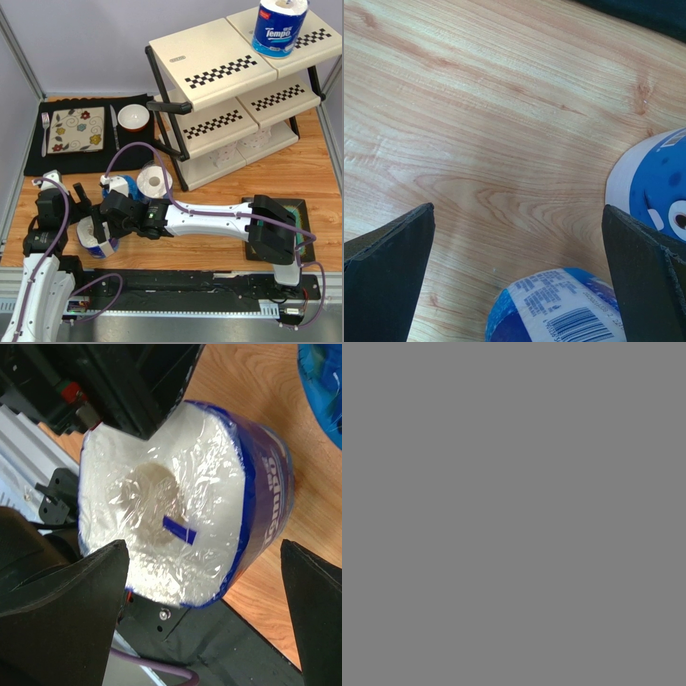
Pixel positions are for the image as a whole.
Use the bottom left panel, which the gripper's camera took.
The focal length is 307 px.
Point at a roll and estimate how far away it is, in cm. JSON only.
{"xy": [190, 522], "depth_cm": 14.1}
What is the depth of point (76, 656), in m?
0.094
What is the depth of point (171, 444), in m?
0.139
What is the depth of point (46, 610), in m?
0.077
